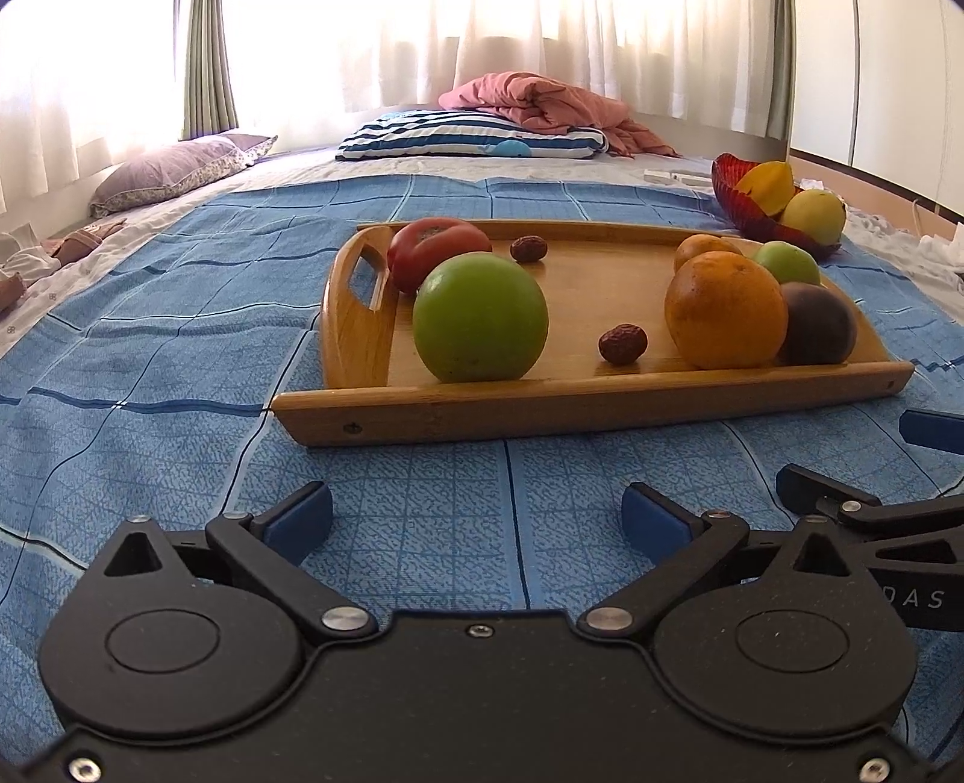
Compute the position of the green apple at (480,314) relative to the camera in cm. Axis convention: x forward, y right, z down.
17.3, 0.0, -2.6
